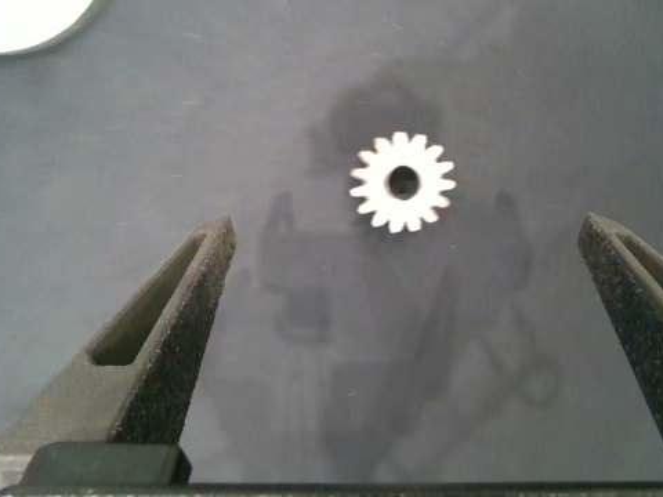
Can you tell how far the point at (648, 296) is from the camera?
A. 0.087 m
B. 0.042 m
A
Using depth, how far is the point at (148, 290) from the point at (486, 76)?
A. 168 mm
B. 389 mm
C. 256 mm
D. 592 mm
A
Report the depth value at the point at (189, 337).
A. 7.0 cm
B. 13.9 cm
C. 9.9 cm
C
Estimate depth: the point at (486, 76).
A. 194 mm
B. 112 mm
A
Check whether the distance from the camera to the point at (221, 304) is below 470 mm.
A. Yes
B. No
A
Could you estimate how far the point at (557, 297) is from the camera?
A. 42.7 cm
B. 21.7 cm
B
